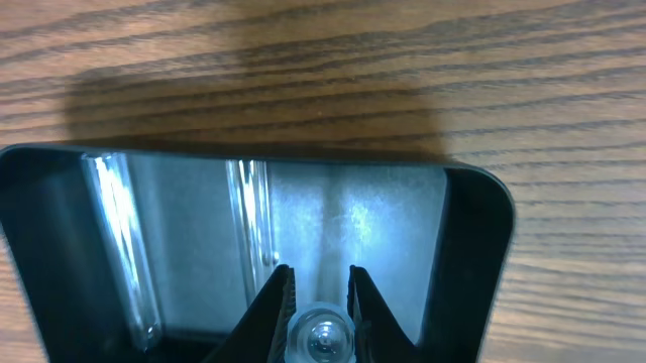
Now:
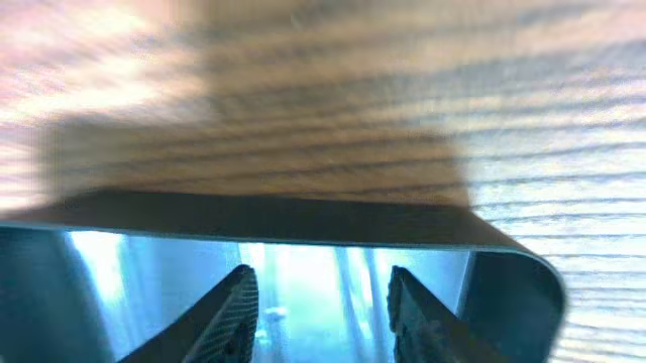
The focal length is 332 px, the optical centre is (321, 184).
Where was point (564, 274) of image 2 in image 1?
[531, 220]
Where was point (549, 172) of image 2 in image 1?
[513, 123]
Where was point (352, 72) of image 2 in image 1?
[337, 30]
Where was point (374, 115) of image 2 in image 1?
[357, 70]
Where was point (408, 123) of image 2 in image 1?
[386, 77]
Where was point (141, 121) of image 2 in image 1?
[152, 76]
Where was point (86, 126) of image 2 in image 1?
[103, 81]
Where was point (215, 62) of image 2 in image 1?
[217, 22]
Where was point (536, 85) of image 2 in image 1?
[498, 42]
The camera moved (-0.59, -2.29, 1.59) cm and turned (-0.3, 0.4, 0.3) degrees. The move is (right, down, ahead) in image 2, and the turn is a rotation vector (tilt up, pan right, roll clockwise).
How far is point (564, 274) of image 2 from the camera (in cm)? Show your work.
Same point in image 1: (531, 220)
Lens distortion: small
With the camera's turn undone = (531, 220) rotated by (0.3, -0.4, -0.3) degrees = (528, 217)
Disparity in y = 217 - 274 = -57 px
Pixels from centre = 217 - 184 = 33 px
Depth = (focal length * move down - pixels from centre * move ahead) / disparity = (332 * (-2.29) - 33 * 1.59) / (-57) = (-760.28 - 52.47) / (-57) = -812.75 / (-57) = 14.3 cm
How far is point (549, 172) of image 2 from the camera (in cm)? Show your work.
Same point in image 1: (513, 123)
Lens distortion: small
With the camera's turn undone = (513, 123) rotated by (0.3, -0.4, -0.3) degrees = (510, 120)
Disparity in y = 120 - 172 = -52 px
Pixels from centre = 120 - 184 = -64 px
Depth = (focal length * move down - pixels from centre * move ahead) / disparity = (332 * (-2.29) - (-64) * 1.59) / (-52) = (-760.28 - (-101.76)) / (-52) = -658.52 / (-52) = 12.7 cm
